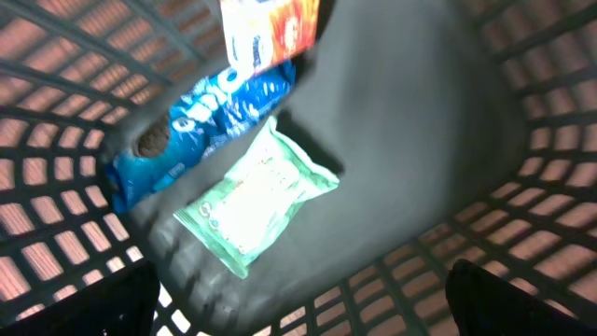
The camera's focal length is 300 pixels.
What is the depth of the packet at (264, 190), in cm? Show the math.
Physical span ≈ 12.3 cm
Opposite edges: (208, 247), (304, 151)
Span in pixels = √((304 − 208)² + (247 − 151)²) = 136 px
Depth = focal length × physical span / span in pixels = 300 × 12.3 / 136 = 27.1 cm
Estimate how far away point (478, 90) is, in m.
0.27
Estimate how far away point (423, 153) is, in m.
0.28
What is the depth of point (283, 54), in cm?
23.8
